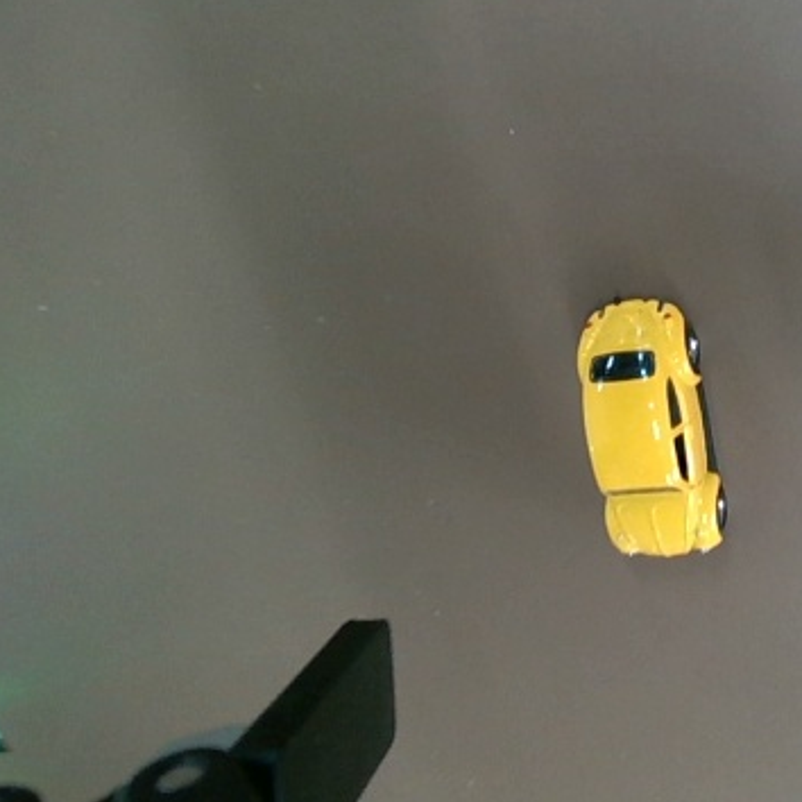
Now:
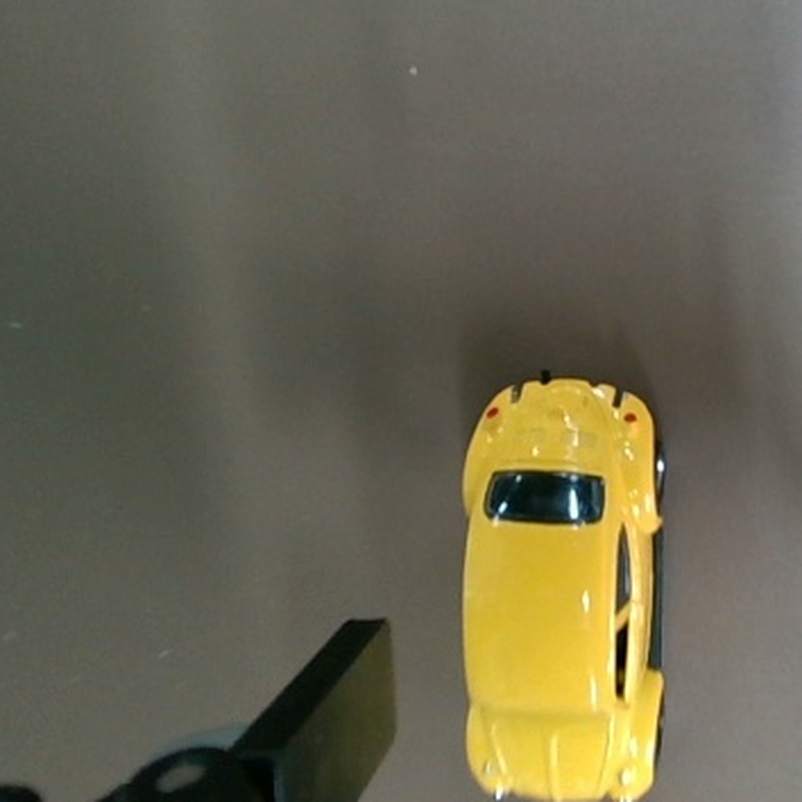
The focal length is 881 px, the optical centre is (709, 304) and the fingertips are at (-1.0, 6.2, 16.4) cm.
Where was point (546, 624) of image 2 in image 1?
[633, 437]
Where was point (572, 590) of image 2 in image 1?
[645, 418]
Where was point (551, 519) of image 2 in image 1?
[627, 378]
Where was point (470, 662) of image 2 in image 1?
[597, 470]
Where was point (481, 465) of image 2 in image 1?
[586, 354]
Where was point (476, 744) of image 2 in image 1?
[612, 523]
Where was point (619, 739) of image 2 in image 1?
[692, 508]
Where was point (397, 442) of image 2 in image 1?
[524, 340]
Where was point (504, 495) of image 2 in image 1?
[599, 368]
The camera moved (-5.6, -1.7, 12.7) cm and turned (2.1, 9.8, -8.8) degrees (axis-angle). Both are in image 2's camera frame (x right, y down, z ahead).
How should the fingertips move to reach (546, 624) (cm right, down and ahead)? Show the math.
In image 1: (633, 437)
Lens distortion: small
Corrected for the turn = (633, 437) rotated by (-2.1, -9.8, 8.8) degrees = (454, 449)
Parallax in y = 449 - 624 = -175 px
Pixels from centre = 449 - 304 = 145 px
Depth = (focal length * move down - pixels from centre * move ahead) / parallax = (881 * (-1.7) - 145 * 12.7) / (-175) = (-1497.7 - 1841.5) / (-175) = -3339.2 / (-175) = 19.1 cm
Right of the camera = (x - centre x) * depth / focal length = (546 - 709) * 19.1 / 881 = -3.5 cm
Down from the camera = (y - centre y) * depth / focal length = (624 - 304) * 19.1 / 881 = 6.9 cm
From the fingertips = (right, down, depth) - fingertips = (-3.5, 6.9, 19.1) - (-1.0, 6.2, 16.4) = (-2.5, 0.7, 2.7) cm
Would the fingertips close on that exact spot? no
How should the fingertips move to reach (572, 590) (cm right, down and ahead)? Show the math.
In image 1: (645, 418)
Lens distortion: small
Corrected for the turn = (645, 418) rotated by (-2.1, -9.8, 8.8) degrees = (470, 431)
Parallax in y = 431 - 590 = -159 px
Pixels from centre = 431 - 304 = 127 px
Depth = (focal length * move down - pixels from centre * move ahead) / parallax = (881 * (-1.7) - 127 * 12.7) / (-159) = (-1497.7 - 1612.9) / (-159) = -3110.6 / (-159) = 19.6 cm
Right of the camera = (x - centre x) * depth / focal length = (572 - 709) * 19.6 / 881 = -3.0 cm
Down from the camera = (y - centre y) * depth / focal length = (590 - 304) * 19.6 / 881 = 6.4 cm
From the fingertips = (right, down, depth) - fingertips = (-3.0, 6.4, 19.6) - (-1.0, 6.2, 16.4) = (-2.0, 0.2, 3.2) cm
Would the fingertips close on that exact spot? no
